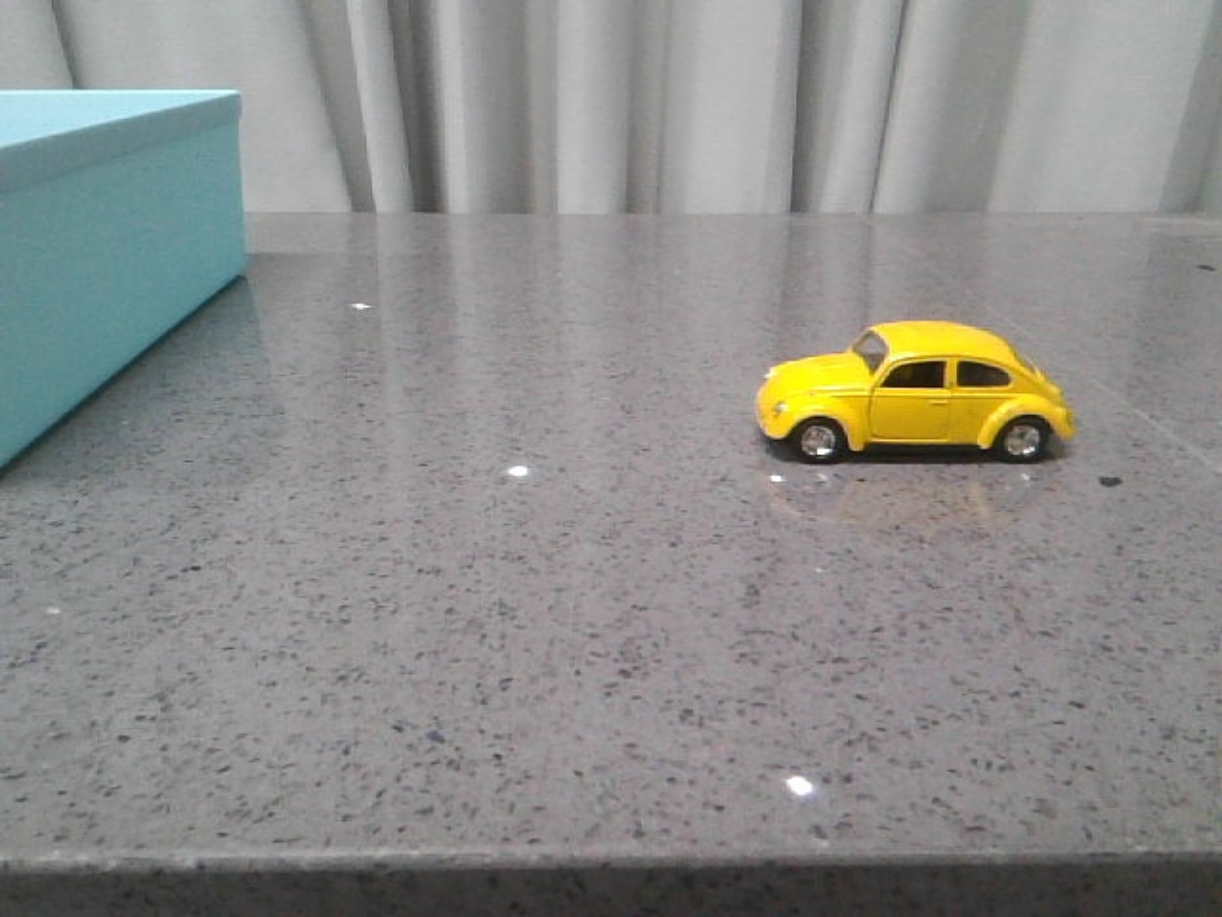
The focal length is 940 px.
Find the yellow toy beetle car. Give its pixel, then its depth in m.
(900, 383), 0.312 m
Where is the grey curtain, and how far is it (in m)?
(350, 107), 0.791 m
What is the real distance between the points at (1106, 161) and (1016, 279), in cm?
11.6
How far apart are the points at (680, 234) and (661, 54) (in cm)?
15.0
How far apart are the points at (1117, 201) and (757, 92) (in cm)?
31.1
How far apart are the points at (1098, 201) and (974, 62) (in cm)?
15.4
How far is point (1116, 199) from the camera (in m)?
0.761
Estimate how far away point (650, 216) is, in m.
0.832
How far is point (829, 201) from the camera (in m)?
0.753
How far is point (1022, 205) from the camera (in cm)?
80.0
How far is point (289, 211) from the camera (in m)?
0.750
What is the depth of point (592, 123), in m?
0.725
